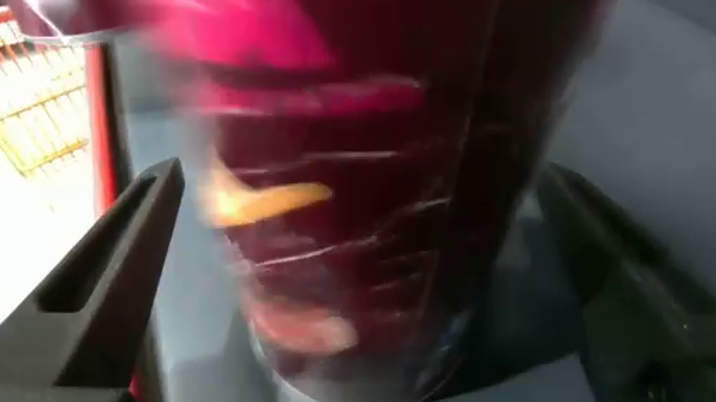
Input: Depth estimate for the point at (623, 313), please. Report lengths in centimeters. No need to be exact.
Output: Approx. 9 centimeters.
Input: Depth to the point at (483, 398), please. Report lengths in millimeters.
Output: Approx. 136 millimeters.
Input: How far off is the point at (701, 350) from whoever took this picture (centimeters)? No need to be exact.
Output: Approx. 7 centimeters.
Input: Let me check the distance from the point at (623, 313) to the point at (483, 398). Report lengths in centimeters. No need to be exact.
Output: Approx. 6 centimeters.
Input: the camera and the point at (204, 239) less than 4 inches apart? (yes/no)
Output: No.
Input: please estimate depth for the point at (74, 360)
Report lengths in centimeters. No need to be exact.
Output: Approx. 7 centimeters.
